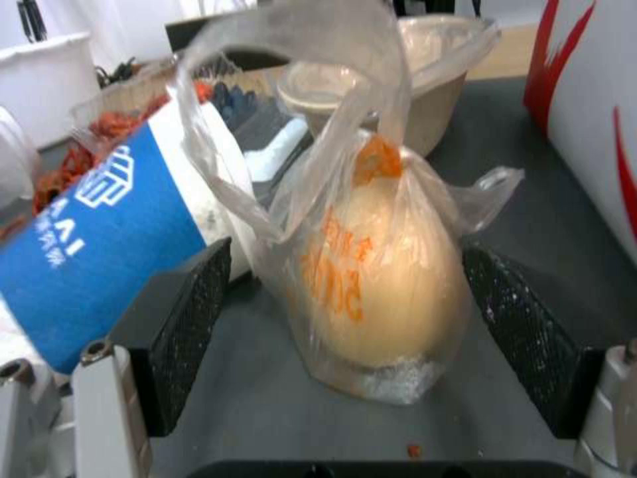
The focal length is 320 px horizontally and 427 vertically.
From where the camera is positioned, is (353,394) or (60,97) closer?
(353,394)

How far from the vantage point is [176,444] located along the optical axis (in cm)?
15.1

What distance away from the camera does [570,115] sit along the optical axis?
20.9 cm

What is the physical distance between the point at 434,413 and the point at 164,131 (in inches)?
6.36

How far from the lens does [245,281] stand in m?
0.220

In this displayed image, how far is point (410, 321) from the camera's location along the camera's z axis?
133 mm

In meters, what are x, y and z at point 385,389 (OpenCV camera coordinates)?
(0.029, 0.051, 0.144)

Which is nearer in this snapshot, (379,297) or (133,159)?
(379,297)

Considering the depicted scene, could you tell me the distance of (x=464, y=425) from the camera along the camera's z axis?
0.453 ft

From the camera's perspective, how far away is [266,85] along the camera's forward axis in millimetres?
553

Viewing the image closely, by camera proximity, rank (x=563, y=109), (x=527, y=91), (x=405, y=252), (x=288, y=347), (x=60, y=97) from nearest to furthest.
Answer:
(x=405, y=252) → (x=288, y=347) → (x=563, y=109) → (x=527, y=91) → (x=60, y=97)

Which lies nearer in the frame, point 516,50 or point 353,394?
point 353,394

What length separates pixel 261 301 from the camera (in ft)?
0.676

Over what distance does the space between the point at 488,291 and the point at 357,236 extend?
51 mm

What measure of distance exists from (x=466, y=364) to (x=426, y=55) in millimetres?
251

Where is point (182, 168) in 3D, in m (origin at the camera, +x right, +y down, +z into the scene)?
(-0.066, -0.025, 0.153)

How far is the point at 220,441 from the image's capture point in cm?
15.0

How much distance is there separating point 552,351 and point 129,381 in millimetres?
106

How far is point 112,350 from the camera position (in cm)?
7.6

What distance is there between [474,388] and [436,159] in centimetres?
18.0

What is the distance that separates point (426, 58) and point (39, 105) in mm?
515

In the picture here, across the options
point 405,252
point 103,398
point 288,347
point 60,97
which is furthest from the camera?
point 60,97

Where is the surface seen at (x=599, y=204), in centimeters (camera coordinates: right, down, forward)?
(16.1, -1.5, 18.5)
